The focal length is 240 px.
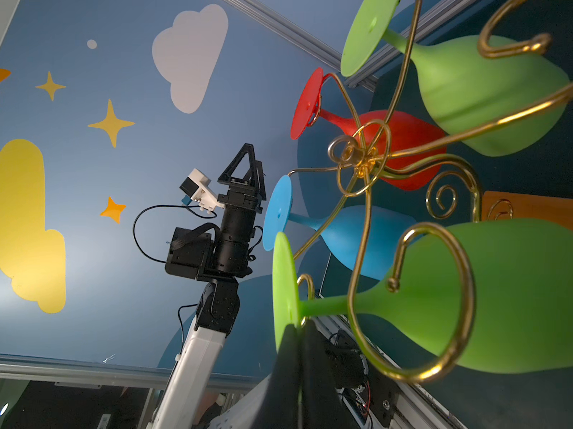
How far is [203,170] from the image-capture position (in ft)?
2.324

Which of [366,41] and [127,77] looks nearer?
[366,41]

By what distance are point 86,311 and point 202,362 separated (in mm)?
446

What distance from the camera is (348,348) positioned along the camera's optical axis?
56.1cm

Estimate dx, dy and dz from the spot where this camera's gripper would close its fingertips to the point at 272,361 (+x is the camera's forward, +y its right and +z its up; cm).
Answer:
(72.7, -4.6, -40.1)

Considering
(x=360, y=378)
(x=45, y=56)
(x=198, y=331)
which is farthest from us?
(x=45, y=56)

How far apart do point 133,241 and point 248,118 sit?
457 millimetres

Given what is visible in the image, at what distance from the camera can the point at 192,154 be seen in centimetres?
69.4

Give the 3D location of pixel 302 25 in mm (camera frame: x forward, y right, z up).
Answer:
(696, 49, 541)

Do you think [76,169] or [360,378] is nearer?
[360,378]

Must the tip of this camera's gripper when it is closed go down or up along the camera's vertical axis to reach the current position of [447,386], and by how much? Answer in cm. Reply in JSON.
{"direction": "down", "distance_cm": 20.4}

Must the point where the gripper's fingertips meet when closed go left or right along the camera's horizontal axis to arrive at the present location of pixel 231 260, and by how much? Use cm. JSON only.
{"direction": "left", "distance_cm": 9.6}

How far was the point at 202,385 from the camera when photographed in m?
0.422

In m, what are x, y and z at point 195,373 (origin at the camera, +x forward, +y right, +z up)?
(0.416, -0.146, -0.239)

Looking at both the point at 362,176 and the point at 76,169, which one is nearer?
the point at 362,176

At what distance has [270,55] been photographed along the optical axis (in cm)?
72.9

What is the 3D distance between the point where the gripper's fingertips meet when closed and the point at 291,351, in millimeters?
16

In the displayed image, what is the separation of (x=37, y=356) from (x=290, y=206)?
0.803 meters

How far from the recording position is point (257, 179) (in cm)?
42.0

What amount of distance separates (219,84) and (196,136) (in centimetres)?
16.2

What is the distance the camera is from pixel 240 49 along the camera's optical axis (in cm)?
70.3

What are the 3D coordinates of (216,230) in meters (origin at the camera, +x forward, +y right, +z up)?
(0.425, -0.121, -0.023)

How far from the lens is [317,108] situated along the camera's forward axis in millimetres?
235

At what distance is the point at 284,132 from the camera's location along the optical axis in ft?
2.519

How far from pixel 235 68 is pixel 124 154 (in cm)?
38.5

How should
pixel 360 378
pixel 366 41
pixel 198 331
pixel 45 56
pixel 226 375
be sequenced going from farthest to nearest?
1. pixel 226 375
2. pixel 45 56
3. pixel 360 378
4. pixel 198 331
5. pixel 366 41

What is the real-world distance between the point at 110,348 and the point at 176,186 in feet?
1.427
